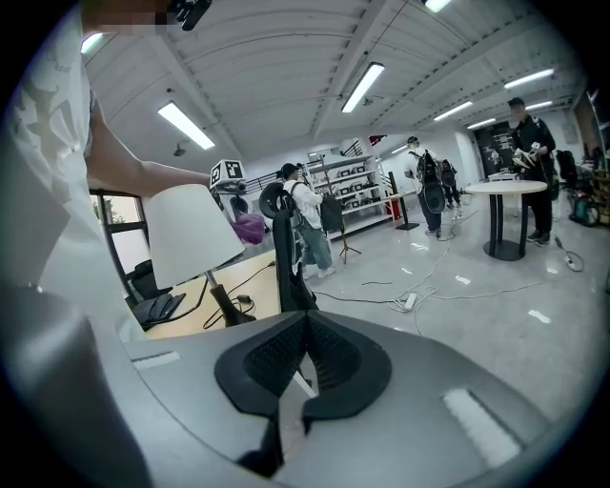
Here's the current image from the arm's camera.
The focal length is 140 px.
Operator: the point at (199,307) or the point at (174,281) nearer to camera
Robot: point at (174,281)
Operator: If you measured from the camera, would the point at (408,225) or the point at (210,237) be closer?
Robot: point at (210,237)
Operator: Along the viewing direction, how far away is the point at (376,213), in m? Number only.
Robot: 4.07
